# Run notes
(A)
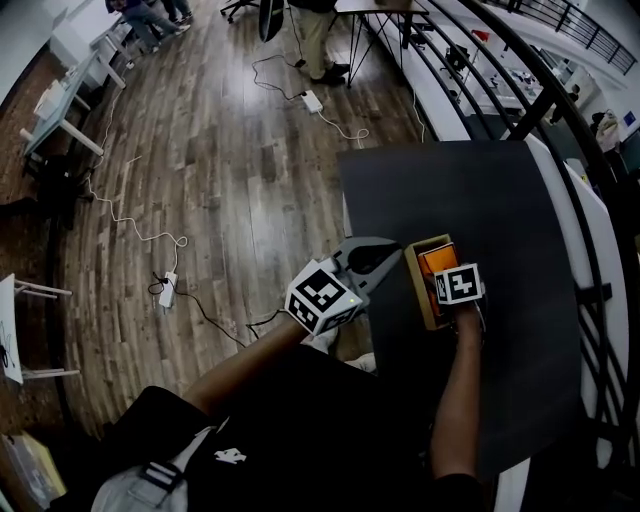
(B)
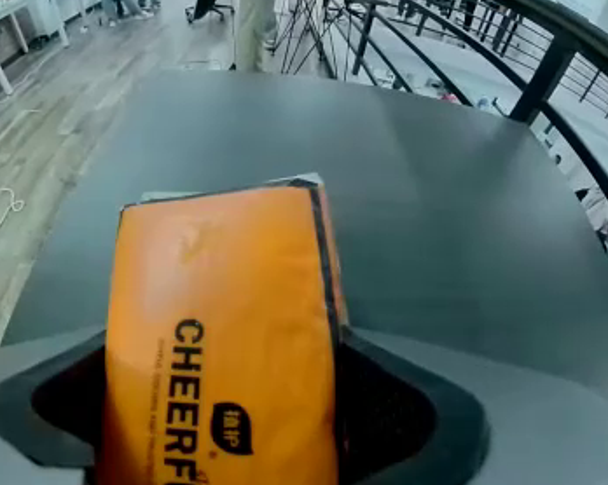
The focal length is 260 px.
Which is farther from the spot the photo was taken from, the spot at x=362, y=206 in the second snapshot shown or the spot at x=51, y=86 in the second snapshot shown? The spot at x=51, y=86 in the second snapshot shown
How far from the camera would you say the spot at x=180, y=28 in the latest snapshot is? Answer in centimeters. 232.3 centimetres
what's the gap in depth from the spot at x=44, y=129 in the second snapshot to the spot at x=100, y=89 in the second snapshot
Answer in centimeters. 32.6 centimetres
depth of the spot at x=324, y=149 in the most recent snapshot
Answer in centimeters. 33.9 centimetres
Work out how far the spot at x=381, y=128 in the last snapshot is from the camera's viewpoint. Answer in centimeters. 39.1 centimetres
